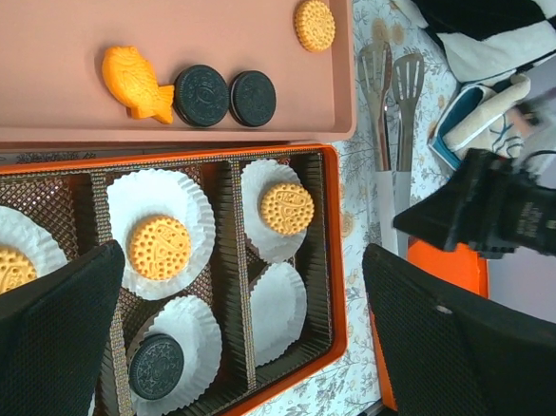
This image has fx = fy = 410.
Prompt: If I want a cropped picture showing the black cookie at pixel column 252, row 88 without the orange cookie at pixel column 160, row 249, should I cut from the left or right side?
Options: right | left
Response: left

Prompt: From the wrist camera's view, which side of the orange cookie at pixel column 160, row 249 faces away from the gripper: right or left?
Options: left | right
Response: left

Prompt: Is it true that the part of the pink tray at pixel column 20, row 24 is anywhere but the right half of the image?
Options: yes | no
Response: yes

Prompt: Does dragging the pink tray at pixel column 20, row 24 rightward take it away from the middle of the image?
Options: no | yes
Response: no

